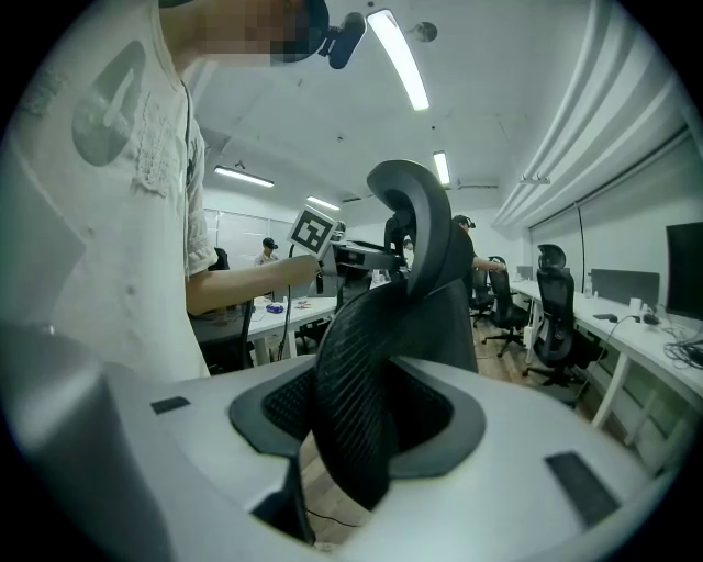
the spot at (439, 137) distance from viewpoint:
7 feet
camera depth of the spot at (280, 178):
11 feet
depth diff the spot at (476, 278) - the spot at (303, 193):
-6 feet
